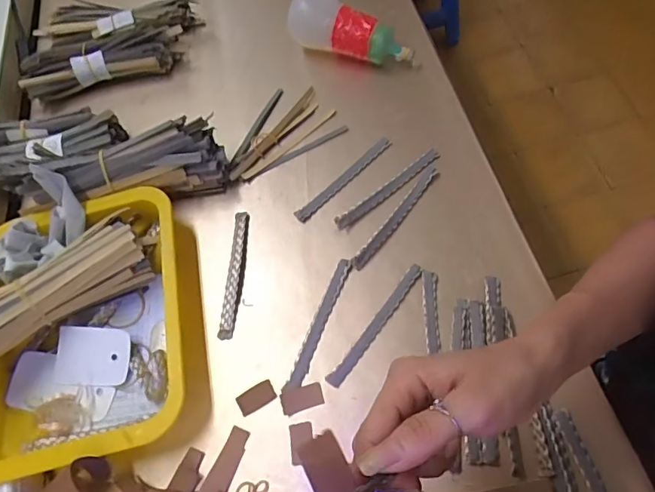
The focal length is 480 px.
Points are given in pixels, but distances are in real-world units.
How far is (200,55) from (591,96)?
126.1 centimetres

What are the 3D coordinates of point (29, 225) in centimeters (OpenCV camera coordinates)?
(-30.4, -2.1, 52.2)

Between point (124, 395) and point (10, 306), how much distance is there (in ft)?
0.41

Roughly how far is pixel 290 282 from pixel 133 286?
0.15 metres

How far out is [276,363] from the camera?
1.485 ft

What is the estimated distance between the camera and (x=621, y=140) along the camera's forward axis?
1385 mm

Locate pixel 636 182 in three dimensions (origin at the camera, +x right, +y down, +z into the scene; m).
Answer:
(0.874, -0.178, 1.289)

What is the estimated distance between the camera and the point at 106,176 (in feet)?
1.73

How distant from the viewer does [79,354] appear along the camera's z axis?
1.577ft

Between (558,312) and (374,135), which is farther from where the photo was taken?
(374,135)

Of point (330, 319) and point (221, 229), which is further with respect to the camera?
point (221, 229)

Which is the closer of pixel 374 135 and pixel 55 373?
pixel 55 373

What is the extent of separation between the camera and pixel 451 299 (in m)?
0.45

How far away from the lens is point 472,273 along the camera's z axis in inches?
18.33

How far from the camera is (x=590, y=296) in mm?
311

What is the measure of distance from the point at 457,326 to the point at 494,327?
0.03 metres

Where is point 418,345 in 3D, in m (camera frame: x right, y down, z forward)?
(0.086, 0.093, 0.445)

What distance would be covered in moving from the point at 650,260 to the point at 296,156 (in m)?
0.38

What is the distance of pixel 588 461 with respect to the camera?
373 mm

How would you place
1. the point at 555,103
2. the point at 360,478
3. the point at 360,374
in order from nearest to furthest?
the point at 360,478 < the point at 360,374 < the point at 555,103

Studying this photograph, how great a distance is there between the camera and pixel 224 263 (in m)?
0.51

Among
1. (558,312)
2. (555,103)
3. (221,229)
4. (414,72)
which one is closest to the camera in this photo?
(558,312)

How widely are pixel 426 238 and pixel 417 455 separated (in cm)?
28.6
